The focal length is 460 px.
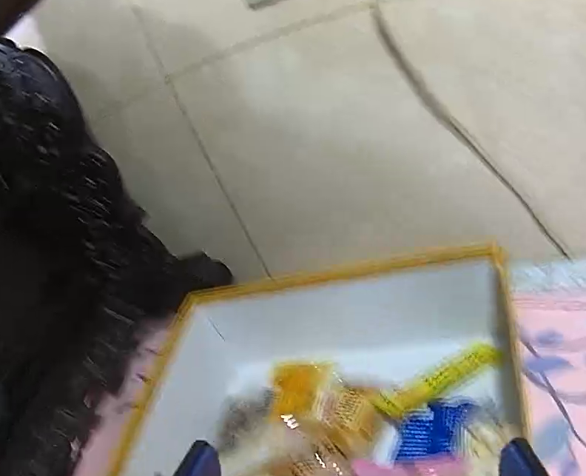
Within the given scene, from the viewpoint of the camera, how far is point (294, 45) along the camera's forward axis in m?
0.43

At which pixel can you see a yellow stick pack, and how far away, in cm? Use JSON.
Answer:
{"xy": [442, 374], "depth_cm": 38.4}

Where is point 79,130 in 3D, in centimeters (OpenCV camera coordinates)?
(-24.4, -13.1, 47.2)

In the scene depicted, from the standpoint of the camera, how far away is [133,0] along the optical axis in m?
0.44

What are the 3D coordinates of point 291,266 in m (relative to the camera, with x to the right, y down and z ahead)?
(-0.003, 0.038, 0.615)

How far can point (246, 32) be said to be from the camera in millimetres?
438

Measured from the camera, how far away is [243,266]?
64.2cm

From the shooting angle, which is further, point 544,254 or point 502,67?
point 544,254

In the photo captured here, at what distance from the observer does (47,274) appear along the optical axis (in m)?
0.54

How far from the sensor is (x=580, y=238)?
0.45 metres

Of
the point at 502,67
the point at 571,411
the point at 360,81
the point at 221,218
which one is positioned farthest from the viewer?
the point at 221,218

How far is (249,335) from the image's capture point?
494 mm

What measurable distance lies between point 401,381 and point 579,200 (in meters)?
0.28

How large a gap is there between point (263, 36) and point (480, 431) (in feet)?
1.35

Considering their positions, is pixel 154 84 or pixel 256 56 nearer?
pixel 256 56

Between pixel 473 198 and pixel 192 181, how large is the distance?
0.34 metres

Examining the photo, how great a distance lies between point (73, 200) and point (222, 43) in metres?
0.26

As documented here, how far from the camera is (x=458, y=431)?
0.32 metres
